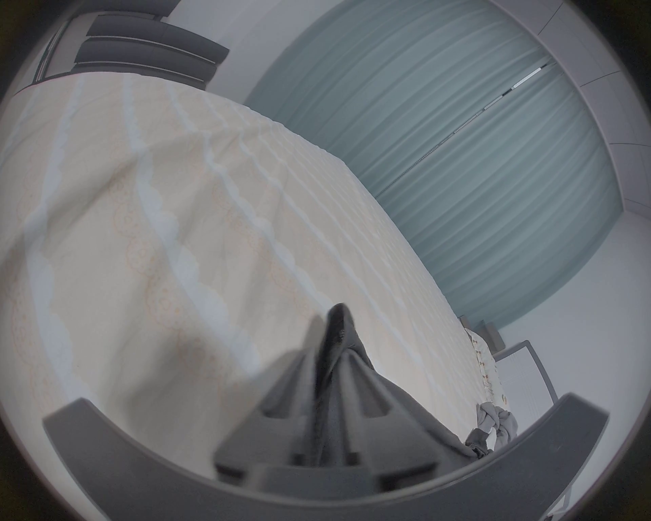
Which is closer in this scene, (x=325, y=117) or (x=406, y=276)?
(x=406, y=276)

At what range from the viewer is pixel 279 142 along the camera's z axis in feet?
1.09

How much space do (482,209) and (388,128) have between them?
0.91 metres

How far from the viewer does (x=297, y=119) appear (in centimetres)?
126.0

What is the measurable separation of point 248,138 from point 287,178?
0.316ft

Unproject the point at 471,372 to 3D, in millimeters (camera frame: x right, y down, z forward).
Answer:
(589, 450, 498)

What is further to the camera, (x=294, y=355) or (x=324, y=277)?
(x=324, y=277)

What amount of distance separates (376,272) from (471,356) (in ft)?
3.03

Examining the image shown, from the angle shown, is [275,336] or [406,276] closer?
[275,336]

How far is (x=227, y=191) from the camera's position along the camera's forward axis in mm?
139

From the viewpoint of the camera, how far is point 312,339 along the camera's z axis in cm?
11.9

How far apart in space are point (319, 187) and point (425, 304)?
0.40 meters

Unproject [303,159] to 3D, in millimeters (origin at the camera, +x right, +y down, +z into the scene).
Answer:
(-47, -236, 375)

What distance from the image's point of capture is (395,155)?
1.10 meters

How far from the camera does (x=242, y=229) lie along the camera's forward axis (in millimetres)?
129

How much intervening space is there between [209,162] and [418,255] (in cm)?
143.3

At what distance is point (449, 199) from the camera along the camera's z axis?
3.486 ft

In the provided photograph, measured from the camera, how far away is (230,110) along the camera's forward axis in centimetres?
25.6

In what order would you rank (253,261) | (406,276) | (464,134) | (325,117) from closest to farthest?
(253,261) → (406,276) → (464,134) → (325,117)

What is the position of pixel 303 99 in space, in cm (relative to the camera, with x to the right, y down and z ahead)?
(-17.2, -138.6, 117.7)

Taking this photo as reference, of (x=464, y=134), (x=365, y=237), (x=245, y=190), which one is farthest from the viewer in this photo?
(x=464, y=134)

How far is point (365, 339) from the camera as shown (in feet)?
0.53

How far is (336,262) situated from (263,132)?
12.22 inches
